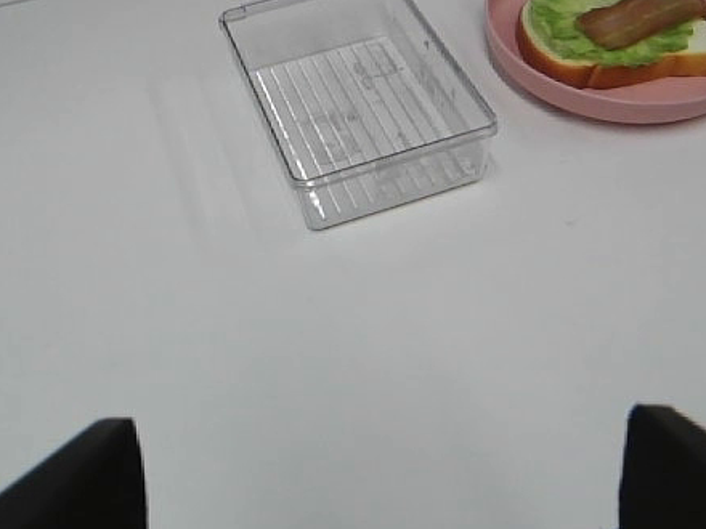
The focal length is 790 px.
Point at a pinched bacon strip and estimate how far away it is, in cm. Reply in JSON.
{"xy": [666, 4], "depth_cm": 57.0}
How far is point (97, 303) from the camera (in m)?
0.466
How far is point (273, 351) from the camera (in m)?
0.440
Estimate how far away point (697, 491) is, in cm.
9.6
